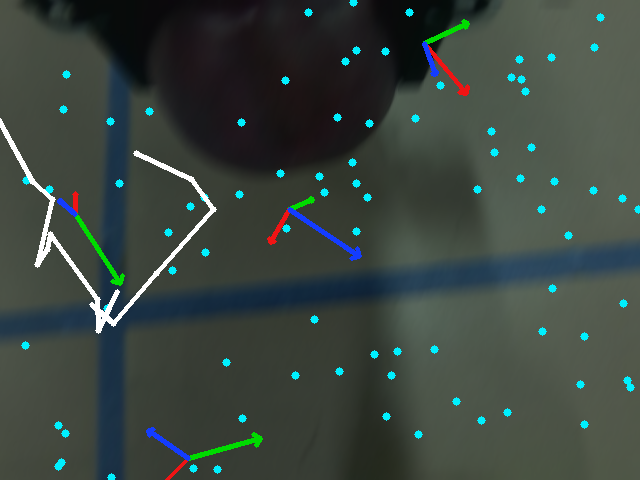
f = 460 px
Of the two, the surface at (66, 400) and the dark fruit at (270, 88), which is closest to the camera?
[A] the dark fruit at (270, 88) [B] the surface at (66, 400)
A
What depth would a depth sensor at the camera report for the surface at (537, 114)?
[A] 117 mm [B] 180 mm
B
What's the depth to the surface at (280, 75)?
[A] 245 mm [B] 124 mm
B
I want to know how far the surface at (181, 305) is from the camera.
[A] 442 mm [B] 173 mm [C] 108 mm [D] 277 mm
B
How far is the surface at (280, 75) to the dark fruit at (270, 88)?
5 mm.
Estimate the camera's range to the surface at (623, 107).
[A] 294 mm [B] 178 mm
B
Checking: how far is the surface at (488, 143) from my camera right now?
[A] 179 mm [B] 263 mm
A
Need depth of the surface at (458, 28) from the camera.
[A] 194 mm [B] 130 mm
A
